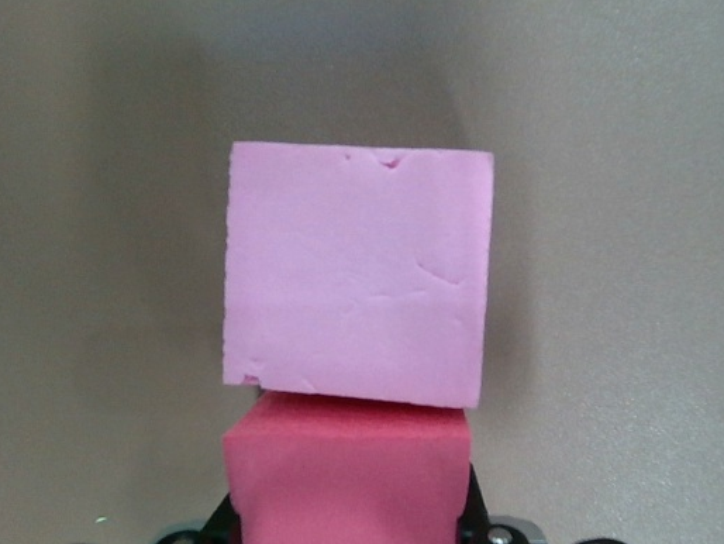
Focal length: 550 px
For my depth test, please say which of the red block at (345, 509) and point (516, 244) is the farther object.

Point (516, 244).

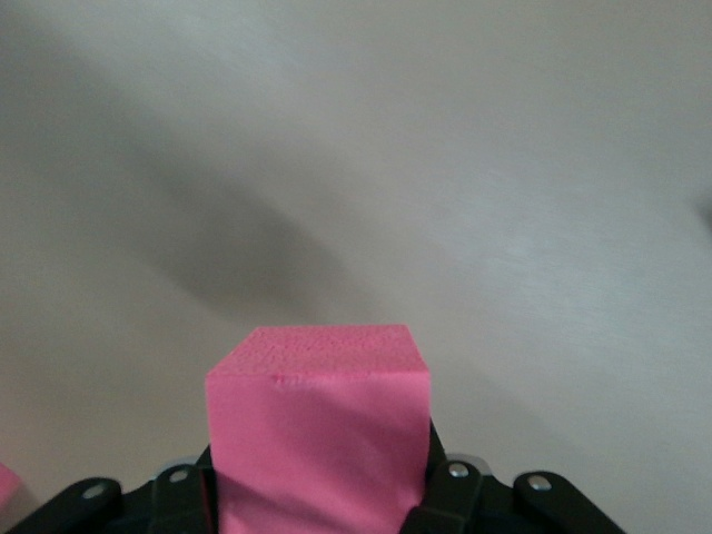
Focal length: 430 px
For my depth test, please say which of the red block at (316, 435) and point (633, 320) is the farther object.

Point (633, 320).

